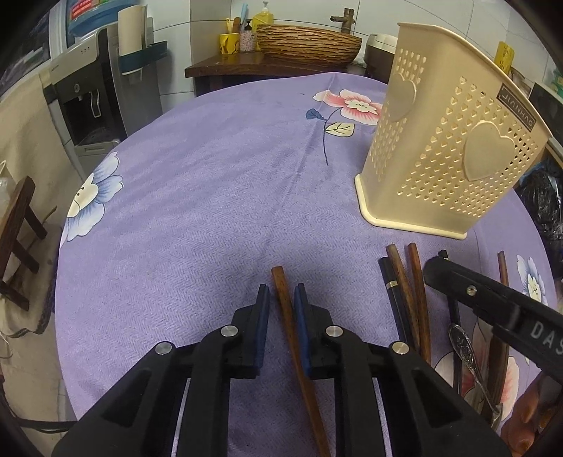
From the viewpoint of this photo, the surface at (399, 114) is 4 inches away.
The depth of the surface at (254, 98) exceeds that of the surface at (273, 377) by 7 inches.
The distance from the camera to the surface at (264, 299) is 4 inches.
Judging by eye, the surface at (254, 173) is 7 inches from the camera.
From the viewpoint of this photo, the surface at (362, 377) is 2 inches away.
The surface at (334, 107) lies at roughly 12 inches from the camera.
The actual distance between the surface at (254, 98) and the surface at (399, 114) is close to 10 inches.
